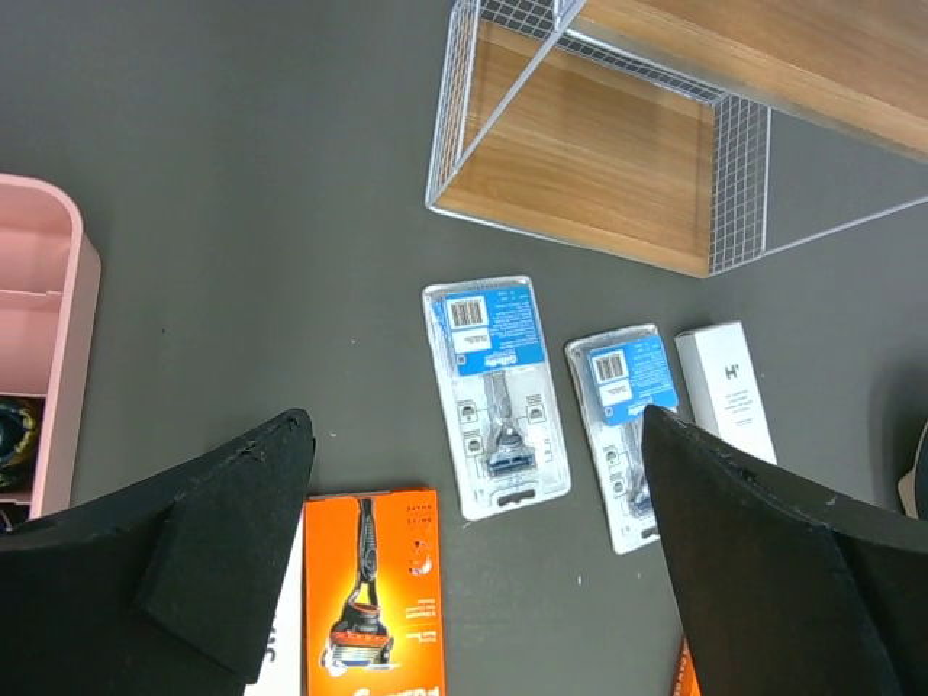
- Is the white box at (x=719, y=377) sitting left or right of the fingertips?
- Right
